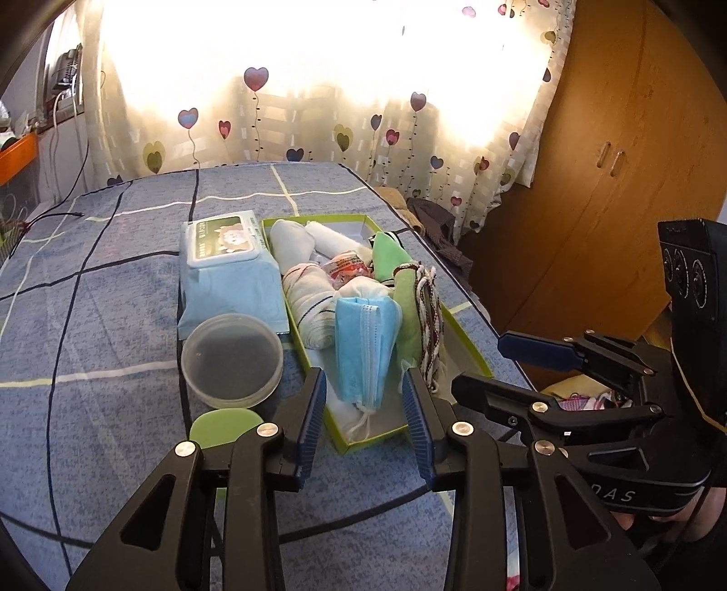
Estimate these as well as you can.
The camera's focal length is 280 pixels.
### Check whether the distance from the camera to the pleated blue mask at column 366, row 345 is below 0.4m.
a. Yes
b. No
a

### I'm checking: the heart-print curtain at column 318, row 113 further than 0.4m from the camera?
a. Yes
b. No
a

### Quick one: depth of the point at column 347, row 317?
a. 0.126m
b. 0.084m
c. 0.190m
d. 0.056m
c

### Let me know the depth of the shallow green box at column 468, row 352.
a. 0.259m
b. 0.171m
a

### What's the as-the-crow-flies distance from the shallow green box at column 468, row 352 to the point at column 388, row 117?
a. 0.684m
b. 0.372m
a

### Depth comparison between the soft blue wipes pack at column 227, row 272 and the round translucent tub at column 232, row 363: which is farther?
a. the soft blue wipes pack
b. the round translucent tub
a

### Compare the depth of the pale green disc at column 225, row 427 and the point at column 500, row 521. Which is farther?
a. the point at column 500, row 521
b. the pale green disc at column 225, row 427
b

